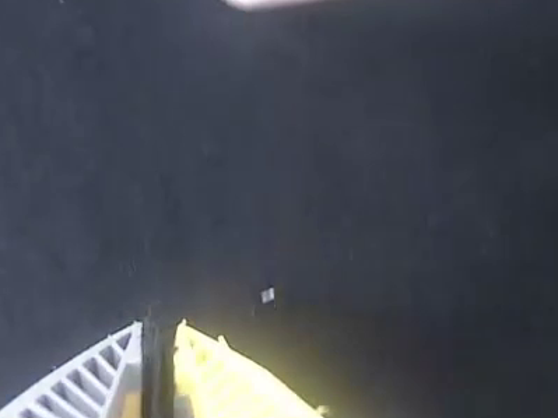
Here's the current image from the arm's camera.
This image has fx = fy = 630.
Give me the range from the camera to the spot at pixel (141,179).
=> 21.0 cm
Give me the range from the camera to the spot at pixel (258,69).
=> 22.6 cm
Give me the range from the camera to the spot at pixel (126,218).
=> 20.4 cm
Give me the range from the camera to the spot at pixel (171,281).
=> 19.6 cm
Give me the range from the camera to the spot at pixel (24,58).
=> 23.0 cm
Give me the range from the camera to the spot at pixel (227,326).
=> 19.0 cm
